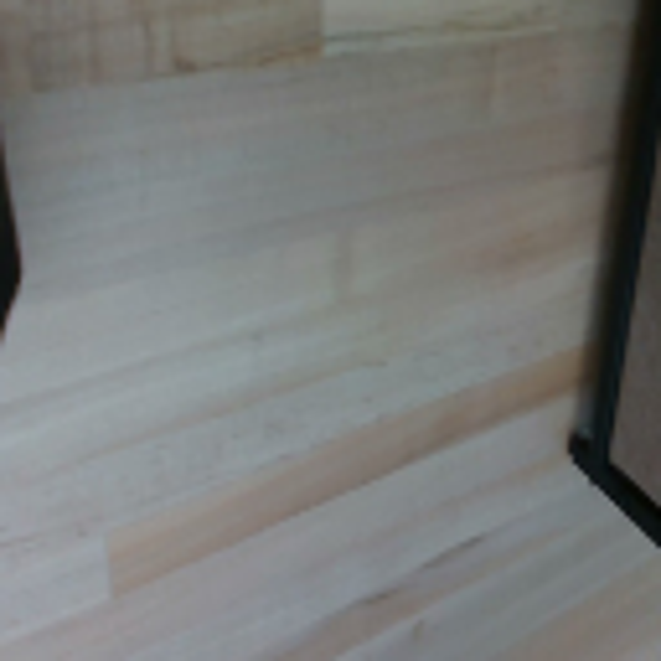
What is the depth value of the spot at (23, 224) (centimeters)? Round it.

32 cm

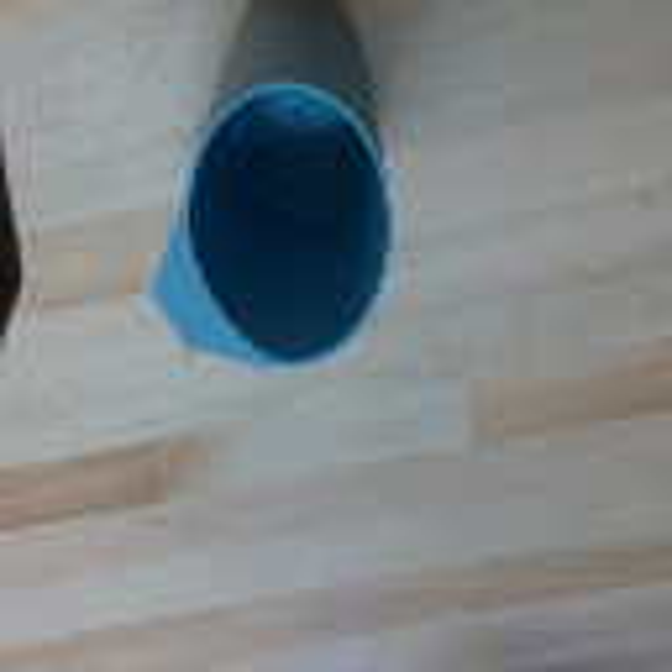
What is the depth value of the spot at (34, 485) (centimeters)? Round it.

42 cm

